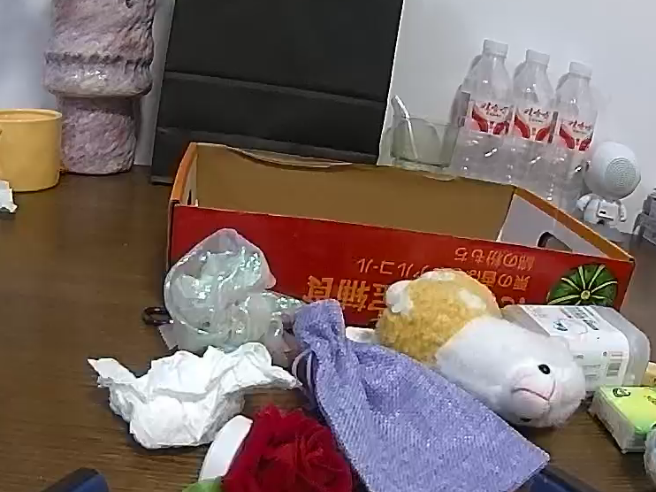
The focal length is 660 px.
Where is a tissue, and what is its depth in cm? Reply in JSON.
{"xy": [183, 399], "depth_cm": 27.7}
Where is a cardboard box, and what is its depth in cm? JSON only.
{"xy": [340, 232], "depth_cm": 40.3}
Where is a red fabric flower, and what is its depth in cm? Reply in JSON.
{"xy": [286, 483], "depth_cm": 22.8}
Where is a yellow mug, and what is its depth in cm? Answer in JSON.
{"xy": [11, 148], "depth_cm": 60.1}
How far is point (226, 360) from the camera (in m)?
0.287
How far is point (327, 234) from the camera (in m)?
0.403
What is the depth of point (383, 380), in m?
0.320
